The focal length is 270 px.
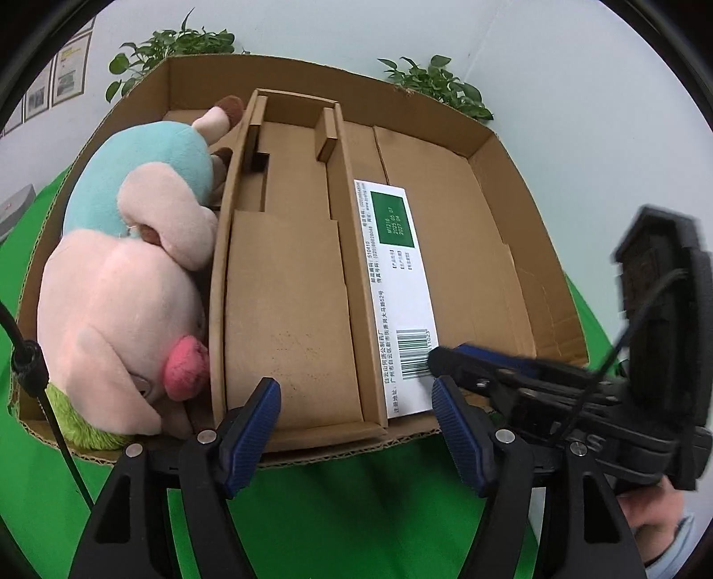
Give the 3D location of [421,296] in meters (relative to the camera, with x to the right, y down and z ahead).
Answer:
(0.048, -0.009, 0.197)

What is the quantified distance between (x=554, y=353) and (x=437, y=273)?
6.98 inches

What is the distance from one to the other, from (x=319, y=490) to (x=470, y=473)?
121 mm

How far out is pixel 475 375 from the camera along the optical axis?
0.446 ft

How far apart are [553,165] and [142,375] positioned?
3.094ft

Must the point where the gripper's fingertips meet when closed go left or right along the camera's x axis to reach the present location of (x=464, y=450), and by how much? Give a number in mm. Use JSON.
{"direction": "right", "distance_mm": 34}

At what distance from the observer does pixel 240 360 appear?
0.127 metres

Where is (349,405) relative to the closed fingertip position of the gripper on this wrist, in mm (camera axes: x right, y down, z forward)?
(-4, 17, 10)

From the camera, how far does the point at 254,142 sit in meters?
0.178

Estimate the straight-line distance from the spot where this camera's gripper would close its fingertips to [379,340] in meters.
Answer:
0.047

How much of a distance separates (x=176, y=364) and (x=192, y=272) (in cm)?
4.8

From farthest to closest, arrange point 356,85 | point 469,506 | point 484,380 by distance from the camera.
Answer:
point 356,85 → point 469,506 → point 484,380

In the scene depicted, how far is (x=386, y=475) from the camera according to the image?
16.4 centimetres

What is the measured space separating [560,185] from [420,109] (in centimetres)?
57.6

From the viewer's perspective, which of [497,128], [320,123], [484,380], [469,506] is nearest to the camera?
[484,380]

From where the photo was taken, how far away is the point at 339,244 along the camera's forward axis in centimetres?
17.7

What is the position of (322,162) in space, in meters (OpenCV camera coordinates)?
(-0.030, -0.128, 0.215)

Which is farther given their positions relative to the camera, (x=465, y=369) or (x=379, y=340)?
(x=379, y=340)

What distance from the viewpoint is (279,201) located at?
0.610 feet

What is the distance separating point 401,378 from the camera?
170 millimetres

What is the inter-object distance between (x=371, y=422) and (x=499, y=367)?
73 millimetres

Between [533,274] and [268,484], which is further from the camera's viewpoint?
[533,274]

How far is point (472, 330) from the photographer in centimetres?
24.5

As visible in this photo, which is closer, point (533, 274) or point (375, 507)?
point (375, 507)

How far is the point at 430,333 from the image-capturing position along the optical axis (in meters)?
0.190

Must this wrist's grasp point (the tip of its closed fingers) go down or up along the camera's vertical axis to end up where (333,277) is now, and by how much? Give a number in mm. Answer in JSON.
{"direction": "up", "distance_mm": 54}

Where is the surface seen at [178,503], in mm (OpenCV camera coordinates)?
(-109, 119, 109)
